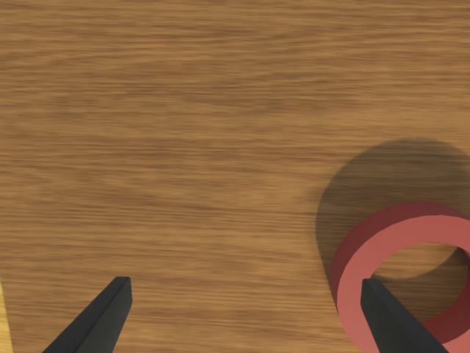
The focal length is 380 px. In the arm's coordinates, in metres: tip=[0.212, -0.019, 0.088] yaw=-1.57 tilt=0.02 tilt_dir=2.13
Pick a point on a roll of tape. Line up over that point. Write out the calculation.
Roll of tape: pixel (386, 240)
Where the gripper would land: (249, 195)
Gap right in the image ≈ 0.083 m
Gap up in the image ≈ -0.020 m
Image right, in the arm's axes = (cos(yaw), sin(yaw)) = (cos(-1.57), sin(-1.57)) = (0.001, -1.000)
Image up, in the arm's axes = (-sin(yaw), cos(yaw)) = (1.000, 0.001)
Move = gap right × image right + gap up × image up = 0.083 × (0.001, -1.000) + (-0.020) × (1.000, 0.001) = (-0.020, -0.083) m
Goal = tip + move = (0.212, -0.019) + (-0.020, -0.083) = (0.192, -0.102) m
Length of the move = √((-0.020)² + (-0.083)²) = 0.085 m
Lined up already (within 0.02 m)? 0.085 ≥ 0.02, so no
